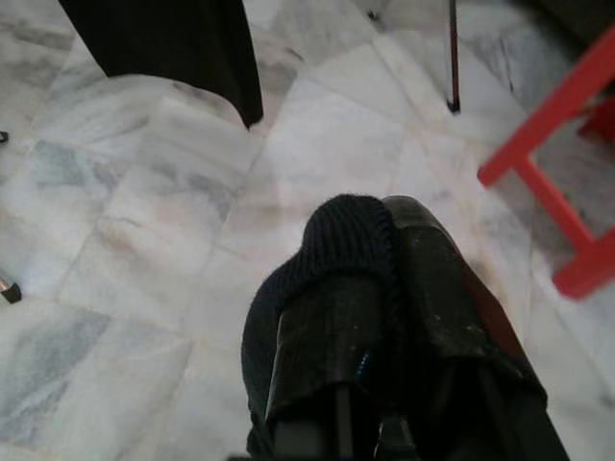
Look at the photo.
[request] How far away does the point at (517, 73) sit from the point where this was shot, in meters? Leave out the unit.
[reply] 1.03
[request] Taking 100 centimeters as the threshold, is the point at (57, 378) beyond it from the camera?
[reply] No
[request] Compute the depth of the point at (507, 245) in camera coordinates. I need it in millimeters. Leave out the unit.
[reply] 833
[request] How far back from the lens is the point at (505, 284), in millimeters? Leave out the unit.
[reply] 800
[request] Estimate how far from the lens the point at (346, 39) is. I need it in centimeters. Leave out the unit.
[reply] 111
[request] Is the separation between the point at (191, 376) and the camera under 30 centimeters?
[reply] No
